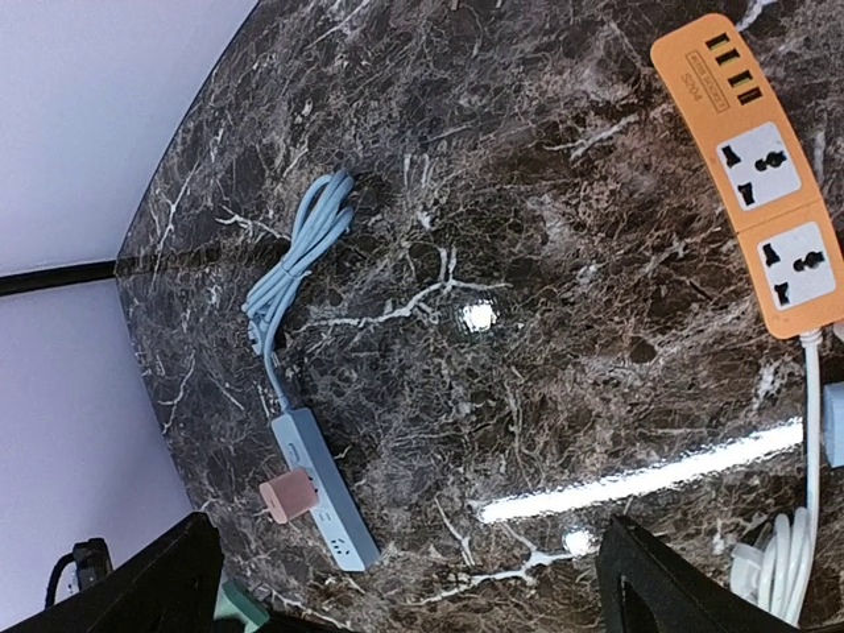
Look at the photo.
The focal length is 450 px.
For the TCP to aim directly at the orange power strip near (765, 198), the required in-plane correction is 0.163 m right and 0.068 m up.
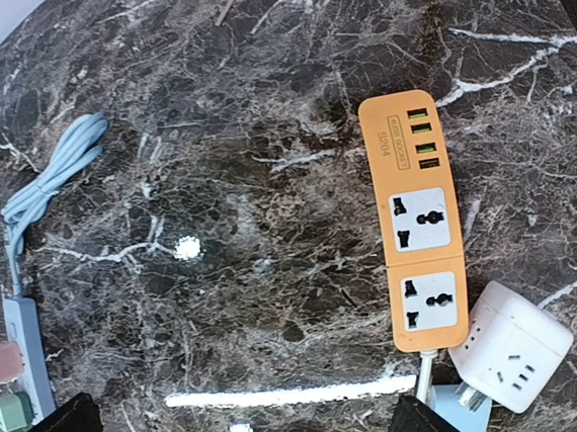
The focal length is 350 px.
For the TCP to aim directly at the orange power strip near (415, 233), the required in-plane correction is 0.099 m right and 0.012 m up.
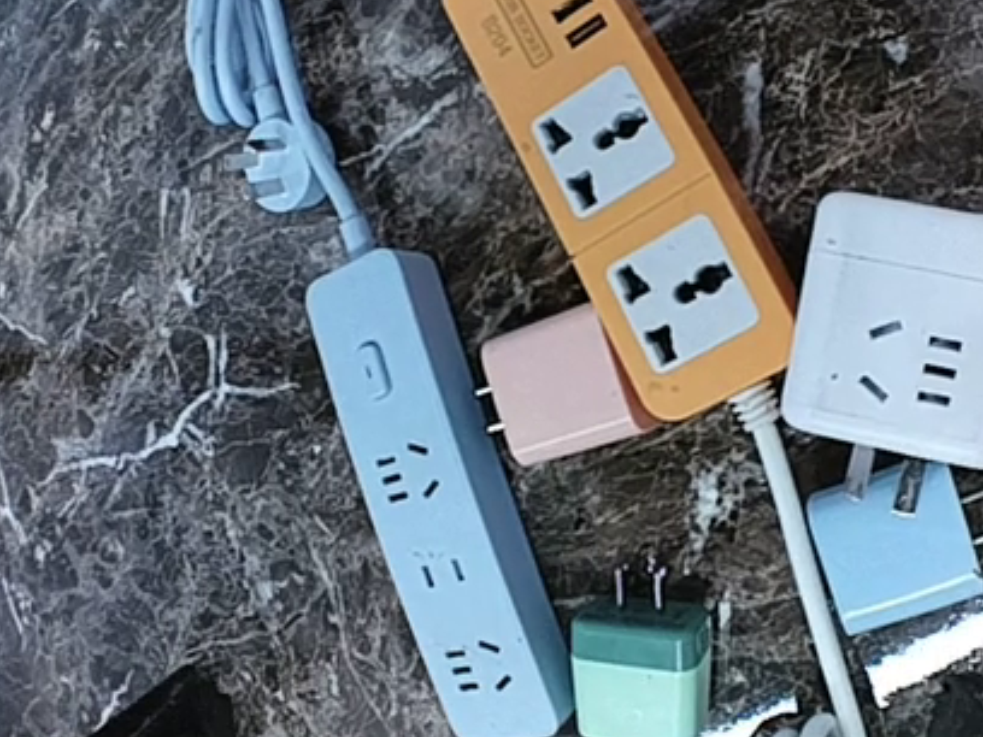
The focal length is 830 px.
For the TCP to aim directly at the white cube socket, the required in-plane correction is 0.076 m right and 0.007 m up.
